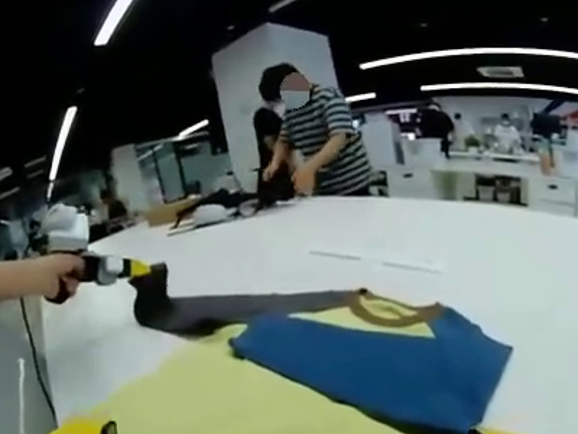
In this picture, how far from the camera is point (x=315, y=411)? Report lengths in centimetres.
23.3 centimetres
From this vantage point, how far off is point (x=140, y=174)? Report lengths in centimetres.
499.3 centimetres
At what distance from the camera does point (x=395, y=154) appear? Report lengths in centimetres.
247.1 centimetres
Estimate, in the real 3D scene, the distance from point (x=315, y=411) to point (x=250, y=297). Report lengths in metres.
0.276 metres
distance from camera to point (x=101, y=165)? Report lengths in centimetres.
450.7 centimetres
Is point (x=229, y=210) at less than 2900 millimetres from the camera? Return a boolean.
true
